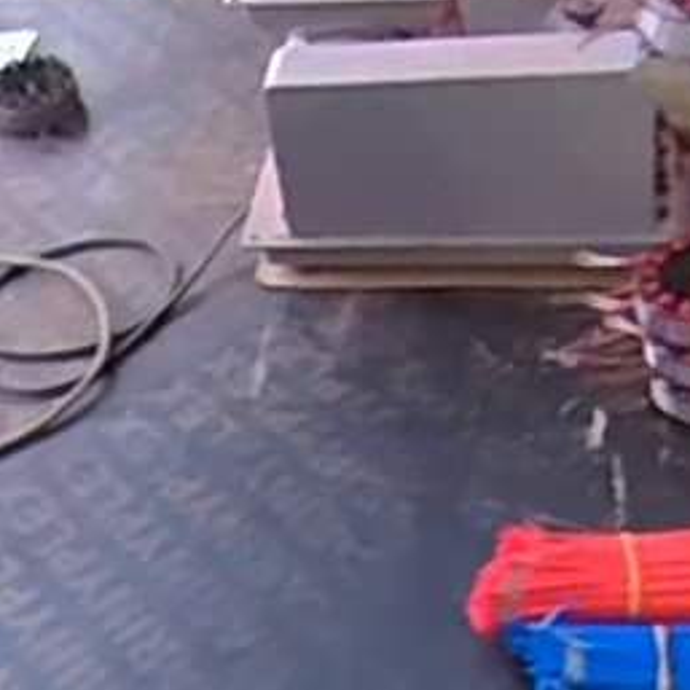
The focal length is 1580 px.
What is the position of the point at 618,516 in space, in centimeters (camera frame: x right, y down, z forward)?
(18.7, 11.7, 107.7)

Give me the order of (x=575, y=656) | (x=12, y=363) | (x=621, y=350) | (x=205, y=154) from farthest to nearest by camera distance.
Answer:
(x=205, y=154) → (x=12, y=363) → (x=621, y=350) → (x=575, y=656)

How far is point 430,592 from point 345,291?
0.29 m

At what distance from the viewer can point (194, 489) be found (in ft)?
3.69

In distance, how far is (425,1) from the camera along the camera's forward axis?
3.829ft

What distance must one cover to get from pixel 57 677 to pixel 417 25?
53.0 cm

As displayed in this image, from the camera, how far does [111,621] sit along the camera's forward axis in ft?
3.51

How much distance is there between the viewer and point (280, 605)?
3.474 ft

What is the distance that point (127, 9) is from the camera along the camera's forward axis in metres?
1.55

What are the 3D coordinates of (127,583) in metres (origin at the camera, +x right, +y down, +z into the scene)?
(-0.145, 0.160, 1.090)

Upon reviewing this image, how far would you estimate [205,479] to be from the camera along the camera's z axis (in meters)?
1.13

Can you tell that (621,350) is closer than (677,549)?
No

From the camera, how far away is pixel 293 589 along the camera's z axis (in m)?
1.07

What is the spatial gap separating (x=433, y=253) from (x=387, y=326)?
6.8 cm

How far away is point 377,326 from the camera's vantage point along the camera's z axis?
3.983 feet

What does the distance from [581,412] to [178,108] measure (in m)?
0.52

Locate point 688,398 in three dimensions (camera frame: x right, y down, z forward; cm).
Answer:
(23.7, 3.7, 108.0)

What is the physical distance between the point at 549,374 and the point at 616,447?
82 mm

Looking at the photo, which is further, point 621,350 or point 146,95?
point 146,95

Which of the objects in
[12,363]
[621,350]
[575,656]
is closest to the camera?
[575,656]

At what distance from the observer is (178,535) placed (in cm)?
110.8

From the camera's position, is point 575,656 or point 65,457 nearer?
point 575,656

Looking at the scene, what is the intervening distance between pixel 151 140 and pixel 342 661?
0.57 metres
